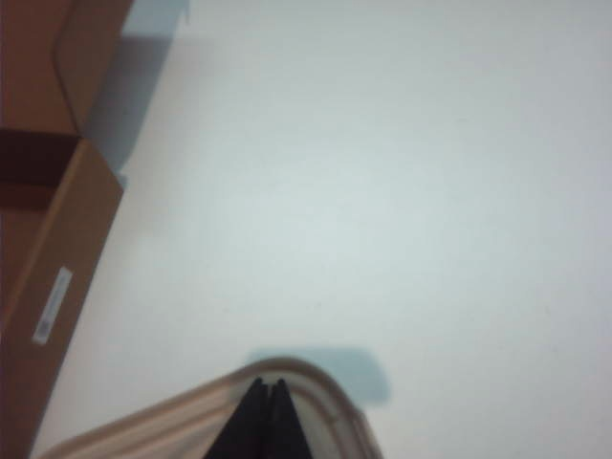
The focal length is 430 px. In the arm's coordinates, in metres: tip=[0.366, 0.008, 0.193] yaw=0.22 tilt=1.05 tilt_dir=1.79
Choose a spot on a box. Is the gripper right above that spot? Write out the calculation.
Box: pixel (60, 191)
Where the gripper would land: (296, 441)
Gap right in the picture ≈ -0.139 m
Gap up in the picture ≈ 0.124 m
Picture right, in the arm's axes = (cos(yaw), sin(yaw)) = (cos(0.22), sin(0.22)) = (0.976, 0.218)
Picture up, in the arm's axes = (-sin(yaw), cos(yaw)) = (-0.218, 0.976)
Move = gap right × picture right + gap up × picture up = -0.139 × (0.976, 0.218) + 0.124 × (-0.218, 0.976) = (-0.163, 0.091) m
Goal = tip + move = (0.366, 0.008) + (-0.163, 0.091) = (0.203, 0.099) m
Length of the move = √((-0.163)² + 0.091²) = 0.187 m
Lined up (within 0.02 m)? 0.187 ≥ 0.02, so no
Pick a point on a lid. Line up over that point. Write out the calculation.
Lid: pixel (182, 426)
Where the gripper would land: (296, 441)
Gap right in the picture ≈ -0.064 m
Gap up in the picture ≈ 0.006 m
Picture right, in the arm's axes = (cos(yaw), sin(yaw)) = (cos(0.22), sin(0.22)) = (0.976, 0.218)
Picture up, in the arm's axes = (-sin(yaw), cos(yaw)) = (-0.218, 0.976)
Move = gap right × picture right + gap up × picture up = -0.064 × (0.976, 0.218) + 0.006 × (-0.218, 0.976) = (-0.064, -0.008) m
Goal = tip + move = (0.366, 0.008) + (-0.064, -0.008) = (0.302, 0.000) m
Length of the move = √((-0.064)² + (-0.008)²) = 0.064 m
Lined up before the move (within 0.02 m)? 0.064 ≥ 0.02, so no
